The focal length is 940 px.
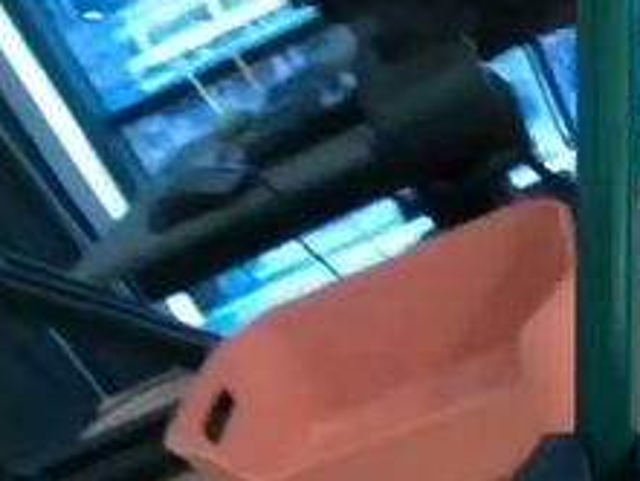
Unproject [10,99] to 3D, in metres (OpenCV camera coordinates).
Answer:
(-0.961, -0.441, 3.339)

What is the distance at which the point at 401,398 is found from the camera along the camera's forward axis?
53.2 centimetres

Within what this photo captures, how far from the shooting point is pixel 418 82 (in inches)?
20.40

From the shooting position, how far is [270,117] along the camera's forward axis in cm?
114.6

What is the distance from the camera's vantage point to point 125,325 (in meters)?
0.593

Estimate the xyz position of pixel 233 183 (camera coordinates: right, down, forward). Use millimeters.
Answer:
(-78, -53, 962)

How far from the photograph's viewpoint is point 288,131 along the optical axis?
3.432 feet

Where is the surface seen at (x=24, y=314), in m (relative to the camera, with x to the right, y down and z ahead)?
(-0.167, 0.045, 0.594)

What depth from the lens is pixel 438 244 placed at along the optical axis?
0.508m

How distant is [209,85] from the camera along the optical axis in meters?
3.528

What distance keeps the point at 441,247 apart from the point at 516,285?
1.82 inches

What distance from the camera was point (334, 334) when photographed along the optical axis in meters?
0.528

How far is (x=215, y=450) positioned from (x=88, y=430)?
1.002ft

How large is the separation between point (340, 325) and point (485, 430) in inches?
5.71

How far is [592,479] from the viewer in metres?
0.088
